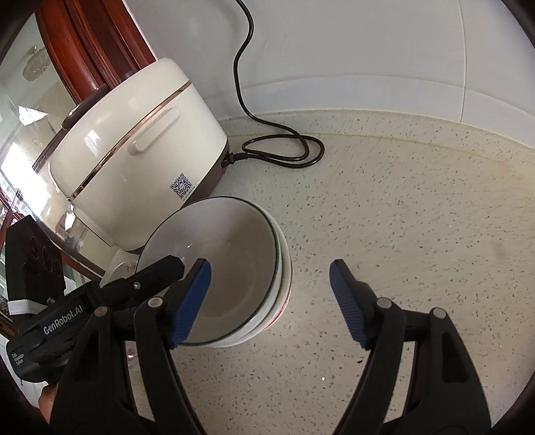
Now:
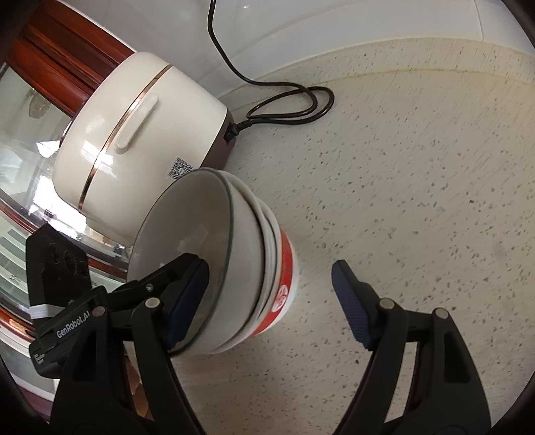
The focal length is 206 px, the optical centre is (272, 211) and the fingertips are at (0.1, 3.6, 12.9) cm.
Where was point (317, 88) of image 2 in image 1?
[310, 138]
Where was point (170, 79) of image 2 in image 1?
[188, 95]
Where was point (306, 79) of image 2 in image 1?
[302, 127]
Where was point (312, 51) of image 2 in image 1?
[315, 105]
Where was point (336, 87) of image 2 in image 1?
[327, 141]
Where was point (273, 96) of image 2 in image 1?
[268, 135]
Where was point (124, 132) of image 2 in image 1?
[142, 135]
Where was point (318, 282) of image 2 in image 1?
[300, 297]
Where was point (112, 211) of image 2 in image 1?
[108, 208]
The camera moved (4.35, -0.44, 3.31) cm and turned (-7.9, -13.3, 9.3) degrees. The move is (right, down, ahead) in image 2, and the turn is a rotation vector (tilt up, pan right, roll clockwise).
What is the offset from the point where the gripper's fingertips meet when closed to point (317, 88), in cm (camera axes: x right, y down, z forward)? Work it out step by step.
Match in image 1: (310, 138)
Lens distortion: too large to triangulate
Estimated depth ≈ 22.7 cm
Right of the camera ≈ 5.8 cm
Down from the camera ≈ -15.9 cm
From the fingertips = (right, down, depth) − fingertips = (5.8, -15.9, 22.7) − (0.1, 3.6, 12.9) = (5.7, -19.5, 9.8) cm
Would the fingertips close on that exact spot? no
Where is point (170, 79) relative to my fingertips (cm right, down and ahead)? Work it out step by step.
Match in image 1: (188, 95)
Lens distortion: too large to triangulate
Estimated depth ≈ 18.8 cm
Right of the camera ≈ -12.3 cm
Down from the camera ≈ -15.8 cm
From the fingertips = (right, down, depth) − fingertips = (-12.3, -15.8, 18.8) − (0.1, 3.6, 12.9) = (-12.4, -19.4, 5.9) cm
Would the fingertips close on that exact spot? no
